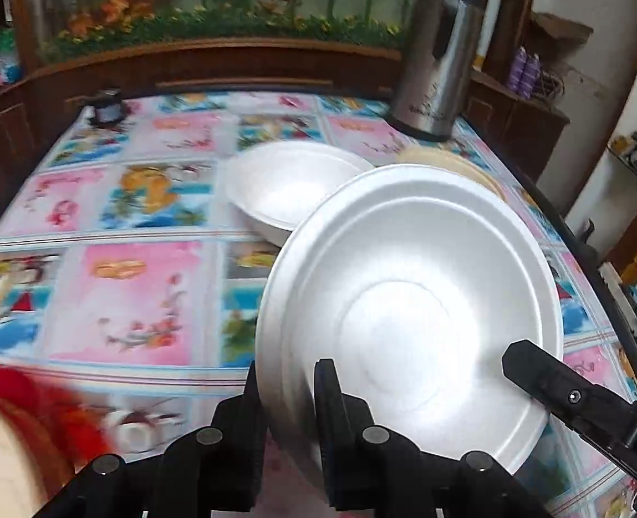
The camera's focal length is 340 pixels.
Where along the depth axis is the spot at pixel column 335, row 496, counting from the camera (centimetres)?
approx. 5.9 centimetres

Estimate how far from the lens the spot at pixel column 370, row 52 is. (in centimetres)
approx. 114.4 centimetres

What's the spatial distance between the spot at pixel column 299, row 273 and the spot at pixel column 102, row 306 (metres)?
approx. 0.226 metres

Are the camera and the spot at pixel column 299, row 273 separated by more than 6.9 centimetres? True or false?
true

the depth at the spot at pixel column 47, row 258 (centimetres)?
approx. 26.8 centimetres

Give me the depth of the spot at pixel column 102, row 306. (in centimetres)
approx. 24.5 centimetres

